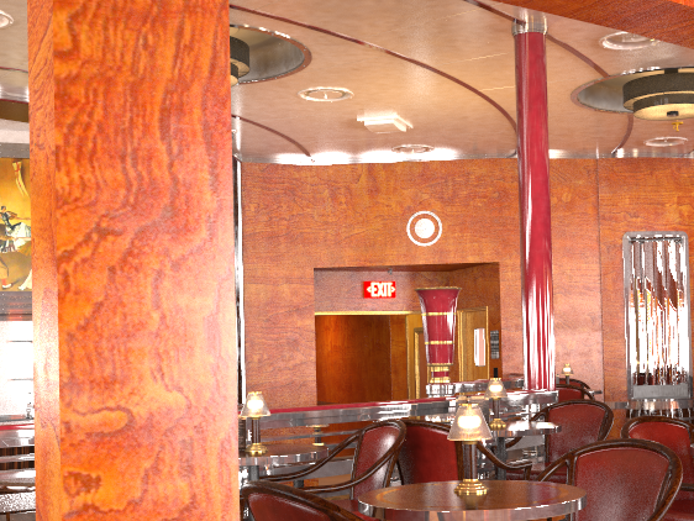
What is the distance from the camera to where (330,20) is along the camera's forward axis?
6.97 metres

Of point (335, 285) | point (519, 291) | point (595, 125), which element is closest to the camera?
point (595, 125)

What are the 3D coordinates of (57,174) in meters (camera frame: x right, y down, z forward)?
(-0.53, -0.16, 2.09)

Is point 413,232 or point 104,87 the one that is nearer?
point 104,87

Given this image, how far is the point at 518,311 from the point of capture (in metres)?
11.5

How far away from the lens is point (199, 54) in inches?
87.7

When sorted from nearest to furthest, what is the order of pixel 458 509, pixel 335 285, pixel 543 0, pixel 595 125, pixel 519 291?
pixel 458 509 < pixel 543 0 < pixel 595 125 < pixel 519 291 < pixel 335 285

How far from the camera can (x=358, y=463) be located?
5.05 m

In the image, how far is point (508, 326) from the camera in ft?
37.6

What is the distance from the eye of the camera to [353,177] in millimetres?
11841

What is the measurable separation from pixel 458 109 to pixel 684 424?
5.21m

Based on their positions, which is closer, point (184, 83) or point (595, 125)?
point (184, 83)

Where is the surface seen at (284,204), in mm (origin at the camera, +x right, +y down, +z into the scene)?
(-651, -591, 11803)

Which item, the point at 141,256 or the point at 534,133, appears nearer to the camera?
the point at 141,256

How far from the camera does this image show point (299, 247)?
38.7 feet

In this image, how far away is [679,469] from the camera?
10.7 ft

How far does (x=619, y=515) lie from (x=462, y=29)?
4.37m

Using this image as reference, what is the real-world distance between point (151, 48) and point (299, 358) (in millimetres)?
9626

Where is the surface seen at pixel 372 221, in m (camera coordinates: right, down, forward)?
(0.28, -0.41, 11.77)

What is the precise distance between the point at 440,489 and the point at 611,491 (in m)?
0.70

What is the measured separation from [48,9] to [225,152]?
16.3 inches

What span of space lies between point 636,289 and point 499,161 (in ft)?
6.75

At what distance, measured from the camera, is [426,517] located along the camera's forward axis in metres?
2.74
